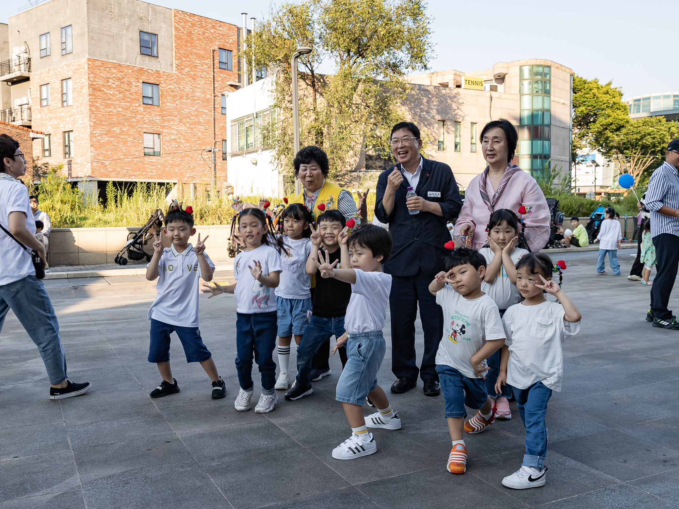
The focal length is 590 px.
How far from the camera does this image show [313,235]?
381cm

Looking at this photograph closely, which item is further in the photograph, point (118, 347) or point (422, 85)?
point (422, 85)

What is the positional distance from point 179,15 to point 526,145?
24.3 metres

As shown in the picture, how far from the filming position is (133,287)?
39.5ft

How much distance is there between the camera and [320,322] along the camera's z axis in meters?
4.43

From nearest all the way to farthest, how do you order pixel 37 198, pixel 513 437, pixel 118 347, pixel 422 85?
pixel 513 437
pixel 118 347
pixel 37 198
pixel 422 85

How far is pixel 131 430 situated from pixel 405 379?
6.57 ft

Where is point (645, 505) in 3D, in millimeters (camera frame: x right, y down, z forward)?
(1425, 1169, 2703)

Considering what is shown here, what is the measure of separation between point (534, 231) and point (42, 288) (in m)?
3.54

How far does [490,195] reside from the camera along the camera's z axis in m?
4.09

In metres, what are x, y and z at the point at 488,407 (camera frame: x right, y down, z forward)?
(0.92, 0.95, 3.62)

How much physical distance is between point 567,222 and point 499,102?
45.1ft

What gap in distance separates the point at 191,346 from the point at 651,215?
545 centimetres

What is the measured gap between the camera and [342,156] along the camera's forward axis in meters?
27.4

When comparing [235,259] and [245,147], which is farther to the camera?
[245,147]

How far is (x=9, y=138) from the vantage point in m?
4.43

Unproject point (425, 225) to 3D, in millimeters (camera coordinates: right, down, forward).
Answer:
(659, -226, 4512)

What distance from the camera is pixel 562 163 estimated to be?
42259 millimetres

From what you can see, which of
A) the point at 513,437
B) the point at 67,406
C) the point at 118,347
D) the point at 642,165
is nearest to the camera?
the point at 513,437

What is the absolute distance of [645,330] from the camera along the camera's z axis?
674 cm

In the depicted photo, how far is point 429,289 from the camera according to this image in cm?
344

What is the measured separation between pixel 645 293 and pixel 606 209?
15.4 feet

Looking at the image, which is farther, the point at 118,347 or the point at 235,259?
the point at 118,347
